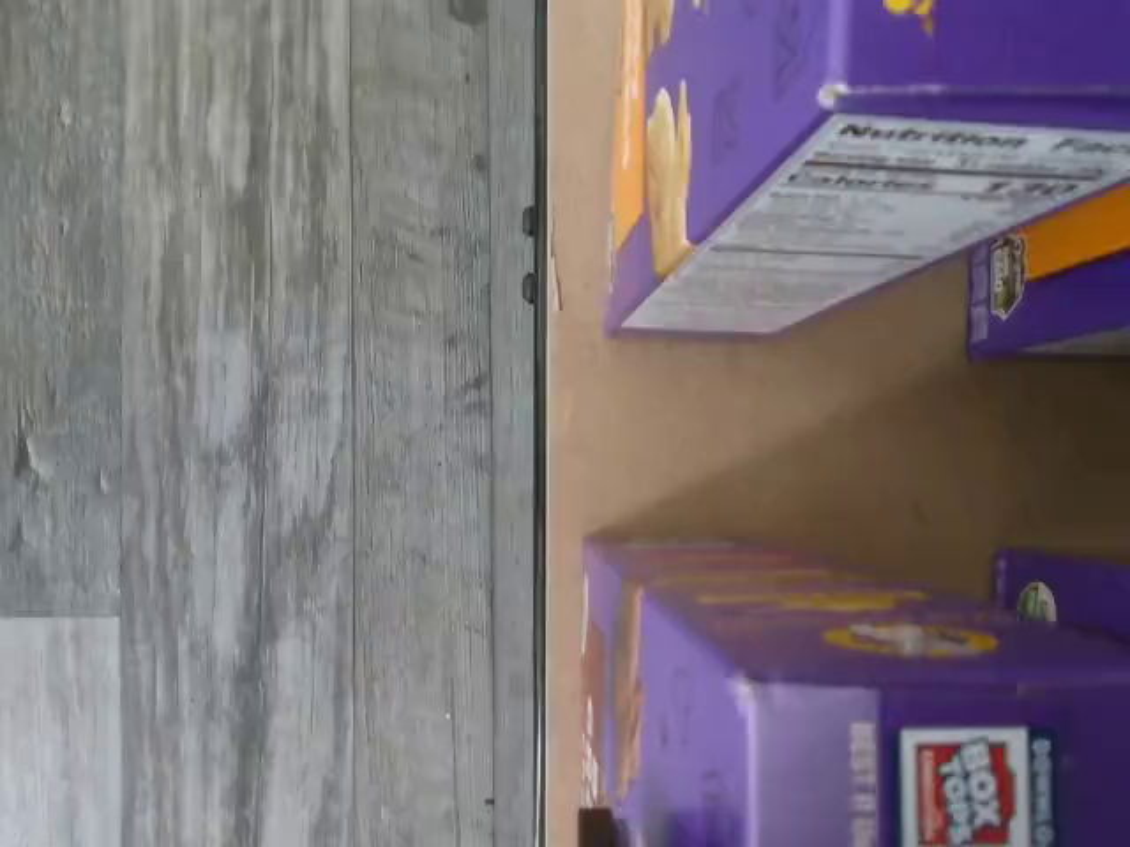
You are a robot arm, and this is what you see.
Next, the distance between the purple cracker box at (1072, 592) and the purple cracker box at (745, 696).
approximately 190 millimetres

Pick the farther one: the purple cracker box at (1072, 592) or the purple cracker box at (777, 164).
the purple cracker box at (1072, 592)

